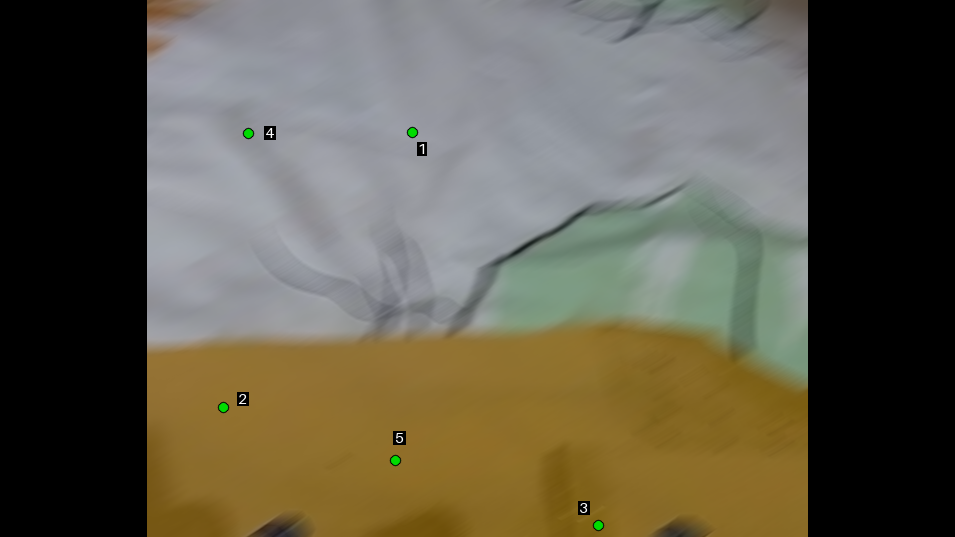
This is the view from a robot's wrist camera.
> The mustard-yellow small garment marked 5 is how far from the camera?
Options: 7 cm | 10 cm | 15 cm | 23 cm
23 cm
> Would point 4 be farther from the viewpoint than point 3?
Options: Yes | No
Yes
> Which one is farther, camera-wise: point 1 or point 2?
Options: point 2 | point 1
point 1
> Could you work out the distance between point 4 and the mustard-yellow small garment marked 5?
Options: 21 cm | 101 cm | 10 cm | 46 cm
21 cm
